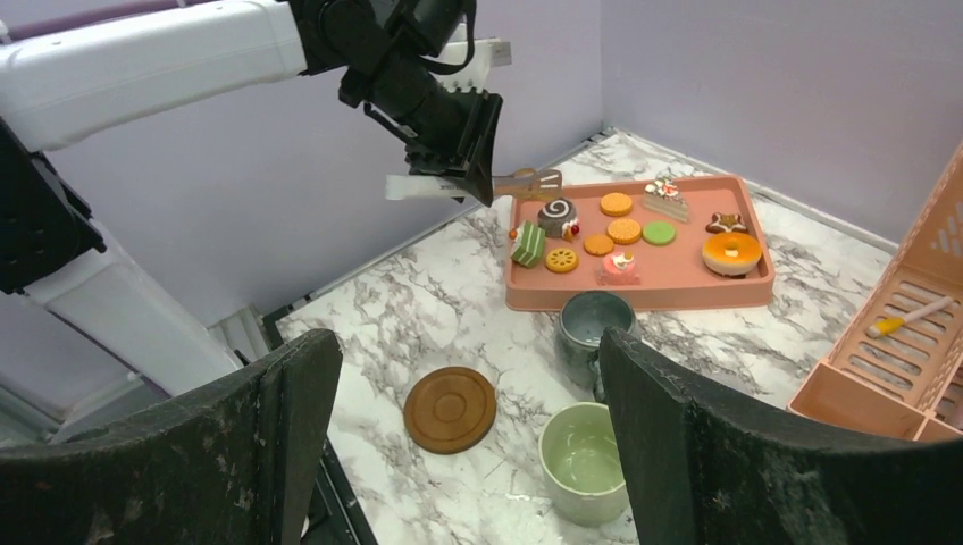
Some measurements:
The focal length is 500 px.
Query: What is the Euclidean distance from the gripper fingertips to the pale green mug @ (576, 439)?
Result: 0.375 m
